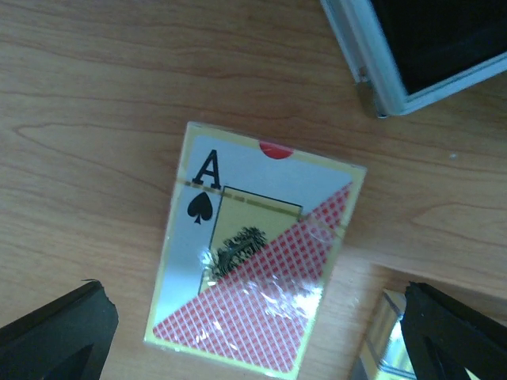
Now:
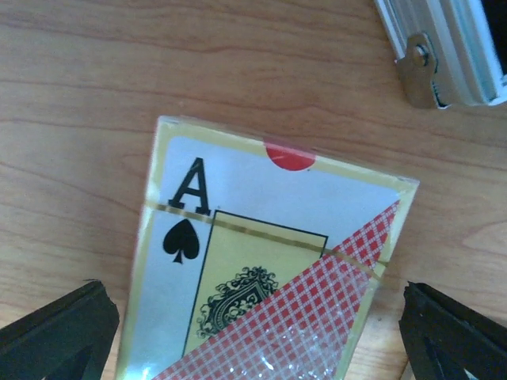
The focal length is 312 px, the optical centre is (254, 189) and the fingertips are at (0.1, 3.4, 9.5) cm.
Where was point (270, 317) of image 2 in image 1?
[261, 265]
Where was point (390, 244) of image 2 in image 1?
[348, 213]
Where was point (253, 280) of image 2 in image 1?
[249, 237]
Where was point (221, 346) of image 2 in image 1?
[226, 286]
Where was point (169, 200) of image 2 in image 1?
[193, 179]
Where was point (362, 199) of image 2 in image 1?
[325, 180]
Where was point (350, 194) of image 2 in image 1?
[317, 176]
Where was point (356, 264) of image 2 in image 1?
[323, 227]
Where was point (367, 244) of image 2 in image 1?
[330, 212]
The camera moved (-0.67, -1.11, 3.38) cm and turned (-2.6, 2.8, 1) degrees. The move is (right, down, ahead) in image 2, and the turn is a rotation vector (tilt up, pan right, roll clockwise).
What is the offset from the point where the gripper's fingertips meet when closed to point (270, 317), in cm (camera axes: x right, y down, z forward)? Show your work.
In image 1: (261, 265)
Lens distortion: small
Corrected for the turn = (261, 265) rotated by (2.6, -2.8, -1) degrees = (247, 250)
Parallax in y = 250 - 317 = -67 px
Pixels from centre = 250 - 189 = 61 px
Depth = (focal length * move down - pixels from centre * move ahead) / parallax = (312 * (-1.11) - 61 * 3.38) / (-67) = (-346.32 - 206.18) / (-67) = -552.5 / (-67) = 8.2 cm
Right of the camera = (x - centre x) * depth / focal length = (270 - 254) * 8.2 / 312 = 0.4 cm
Down from the camera = (y - centre y) * depth / focal length = (317 - 189) * 8.2 / 312 = 3.4 cm
Offset = (right, down, depth) - fingertips = (0.4, 3.4, 8.2) - (0.1, 3.4, 9.5) = (0.3, 0.0, -1.3) cm
Between the fingers? yes
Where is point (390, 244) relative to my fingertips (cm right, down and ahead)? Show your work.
In image 1: (348, 213)
Lens distortion: small
Corrected for the turn = (348, 213) rotated by (2.6, -2.8, -1) degrees = (332, 197)
Parallax in x = 332 - 390 = -58 px
Pixels from centre = 332 - 254 = 78 px
Depth = (focal length * move right - pixels from centre * move ahead) / parallax = (312 * (-0.67) - 78 * 3.38) / (-58) = (-209.04 - 263.64) / (-58) = -472.68 / (-58) = 8.1 cm
Right of the camera = (x - centre x) * depth / focal length = (390 - 254) * 8.1 / 312 = 3.5 cm
Down from the camera = (y - centre y) * depth / focal length = (244 - 189) * 8.1 / 312 = 1.4 cm
Offset = (right, down, depth) - fingertips = (3.5, 1.4, 8.1) - (0.1, 3.4, 9.5) = (3.4, -2.0, -1.4) cm
Between the fingers? no
